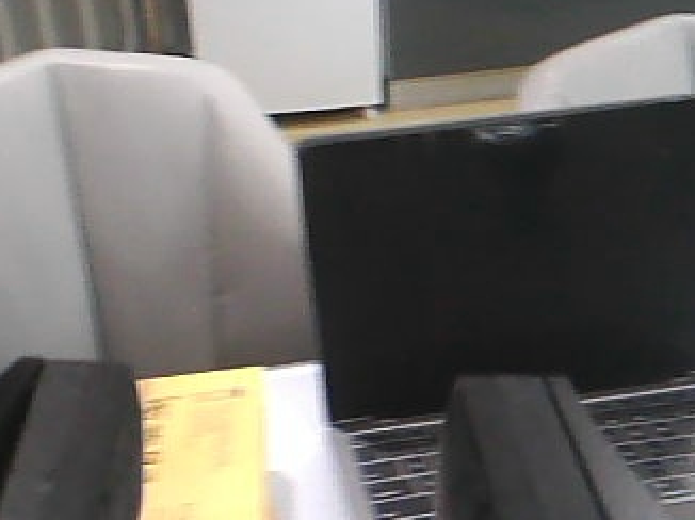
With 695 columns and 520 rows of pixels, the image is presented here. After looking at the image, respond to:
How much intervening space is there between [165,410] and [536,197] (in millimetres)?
283

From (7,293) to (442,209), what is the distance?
50.9cm

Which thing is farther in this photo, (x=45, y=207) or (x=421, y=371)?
(x=45, y=207)

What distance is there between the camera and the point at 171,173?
3.375ft

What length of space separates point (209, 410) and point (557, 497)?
58.4 centimetres

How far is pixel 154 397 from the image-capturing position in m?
0.68

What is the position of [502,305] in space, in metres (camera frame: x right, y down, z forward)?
(0.107, 0.031, 0.733)

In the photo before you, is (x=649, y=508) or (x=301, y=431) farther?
(x=301, y=431)

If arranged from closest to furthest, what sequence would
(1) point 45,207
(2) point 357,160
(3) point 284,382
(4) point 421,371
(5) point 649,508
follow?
(5) point 649,508 → (2) point 357,160 → (4) point 421,371 → (3) point 284,382 → (1) point 45,207

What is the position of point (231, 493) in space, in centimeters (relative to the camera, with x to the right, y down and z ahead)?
(-6.5, 13.1, 59.4)

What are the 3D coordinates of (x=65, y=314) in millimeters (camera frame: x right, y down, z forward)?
(-285, 55, 1049)

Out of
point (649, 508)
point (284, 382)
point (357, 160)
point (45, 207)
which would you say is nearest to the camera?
point (649, 508)

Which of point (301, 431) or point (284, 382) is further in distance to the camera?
point (284, 382)

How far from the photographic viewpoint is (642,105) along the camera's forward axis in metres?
0.70

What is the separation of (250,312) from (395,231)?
377 millimetres

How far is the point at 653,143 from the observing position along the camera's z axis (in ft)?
2.34

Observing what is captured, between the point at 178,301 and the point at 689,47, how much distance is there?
0.57 metres

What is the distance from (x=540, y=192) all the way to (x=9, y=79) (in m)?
0.56

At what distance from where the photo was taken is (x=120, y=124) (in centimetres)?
102.2

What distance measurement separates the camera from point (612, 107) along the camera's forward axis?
0.70m

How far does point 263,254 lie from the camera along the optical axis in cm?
101.5

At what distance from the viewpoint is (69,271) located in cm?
104.4

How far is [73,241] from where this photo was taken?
41.03 inches
